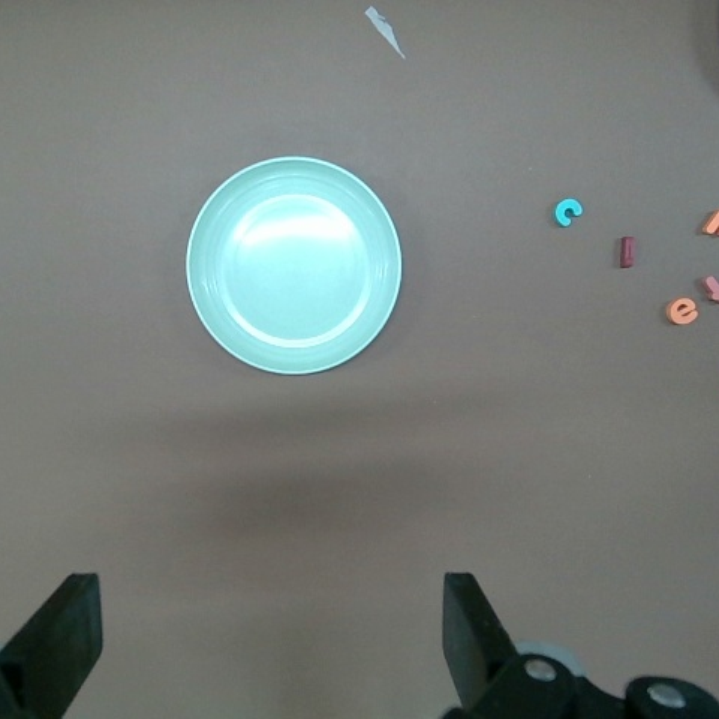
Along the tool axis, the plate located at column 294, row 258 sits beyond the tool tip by 15.7 inches.
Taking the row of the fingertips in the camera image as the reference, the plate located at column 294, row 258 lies above it.
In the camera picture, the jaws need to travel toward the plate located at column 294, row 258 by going up.
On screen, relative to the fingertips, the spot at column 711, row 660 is lower.
